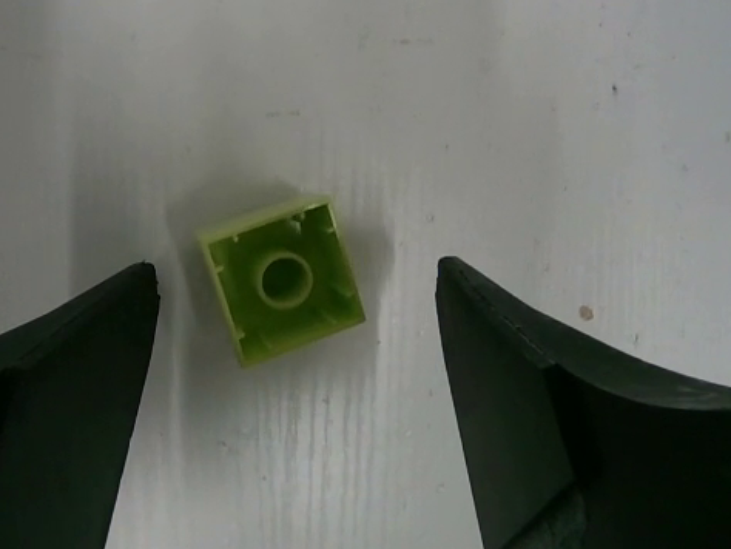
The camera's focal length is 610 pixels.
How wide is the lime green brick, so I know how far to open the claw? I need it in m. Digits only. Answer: 0.032
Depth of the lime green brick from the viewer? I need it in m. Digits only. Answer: 0.150
